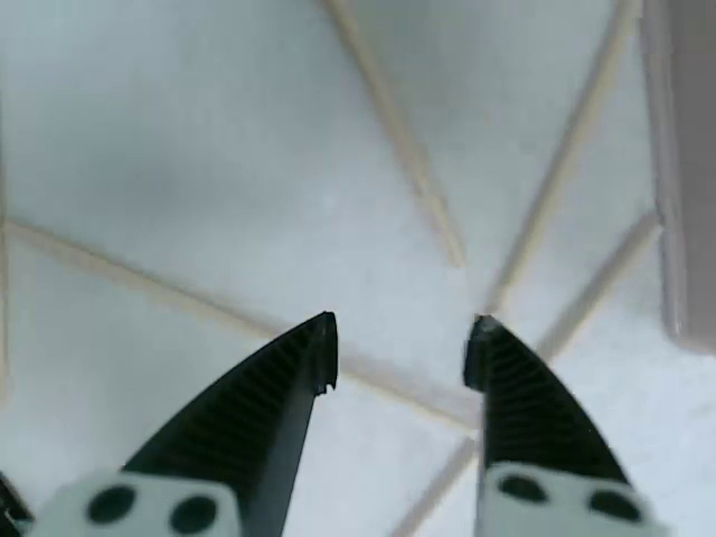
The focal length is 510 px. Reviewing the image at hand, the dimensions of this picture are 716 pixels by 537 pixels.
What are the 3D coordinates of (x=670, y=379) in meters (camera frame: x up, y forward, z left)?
(-0.048, 0.207, -0.129)

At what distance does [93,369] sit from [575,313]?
17.9 cm

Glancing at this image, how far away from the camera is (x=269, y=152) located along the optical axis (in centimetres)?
17.1

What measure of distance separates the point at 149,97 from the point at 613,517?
16.3cm

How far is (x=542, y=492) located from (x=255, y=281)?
0.410ft

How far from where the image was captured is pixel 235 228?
0.18 meters

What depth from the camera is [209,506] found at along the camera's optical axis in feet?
0.24

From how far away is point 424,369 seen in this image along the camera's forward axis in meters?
0.20

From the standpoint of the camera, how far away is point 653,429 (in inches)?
8.34

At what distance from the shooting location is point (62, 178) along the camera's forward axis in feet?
0.55

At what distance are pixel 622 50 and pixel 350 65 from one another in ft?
0.31

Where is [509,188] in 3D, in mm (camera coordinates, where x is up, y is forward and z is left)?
(26, 182, -57)

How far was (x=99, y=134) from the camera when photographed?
0.16 metres

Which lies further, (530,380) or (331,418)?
(331,418)

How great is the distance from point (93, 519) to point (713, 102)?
20.0cm

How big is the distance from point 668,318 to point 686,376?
2.8cm

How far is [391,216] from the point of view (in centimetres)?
18.0

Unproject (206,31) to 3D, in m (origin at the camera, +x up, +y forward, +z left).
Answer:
(0.072, 0.161, 0.046)

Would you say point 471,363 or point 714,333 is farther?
point 714,333

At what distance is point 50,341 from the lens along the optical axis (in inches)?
7.01
